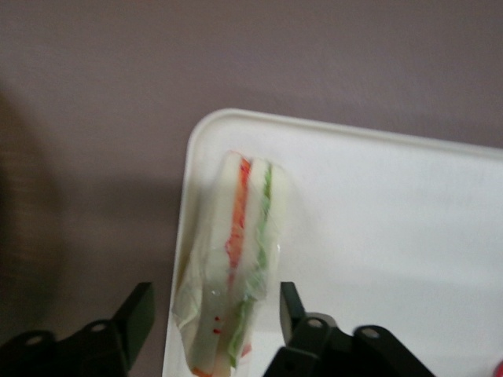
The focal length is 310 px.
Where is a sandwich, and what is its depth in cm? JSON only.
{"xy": [247, 221], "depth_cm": 23.4}
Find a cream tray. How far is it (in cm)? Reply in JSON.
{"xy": [377, 236], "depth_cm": 25.4}
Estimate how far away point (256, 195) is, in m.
0.243
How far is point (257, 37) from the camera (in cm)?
23.6
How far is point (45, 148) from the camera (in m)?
0.253
